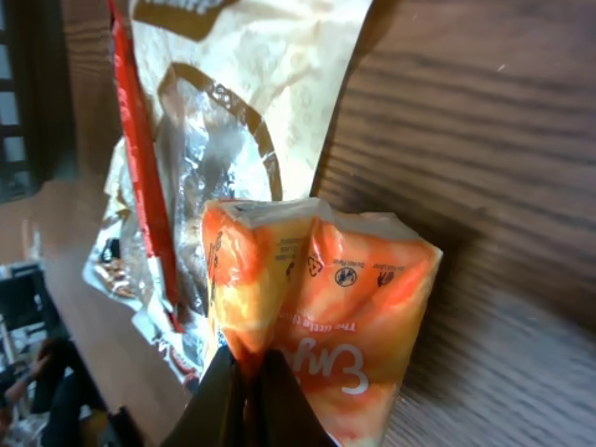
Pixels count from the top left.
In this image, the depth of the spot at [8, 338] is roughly 295.2 centimetres.
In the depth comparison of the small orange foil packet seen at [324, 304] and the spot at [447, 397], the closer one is the small orange foil packet seen at [324, 304].
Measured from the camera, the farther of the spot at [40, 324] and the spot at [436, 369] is the spot at [40, 324].
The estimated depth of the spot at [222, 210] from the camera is 9.0 centimetres.
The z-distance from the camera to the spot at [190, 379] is 20.0 centimetres.
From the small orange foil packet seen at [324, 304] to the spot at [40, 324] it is 393.8 centimetres.
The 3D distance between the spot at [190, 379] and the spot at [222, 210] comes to 14.2 centimetres.
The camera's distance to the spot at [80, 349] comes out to 53.7 centimetres.
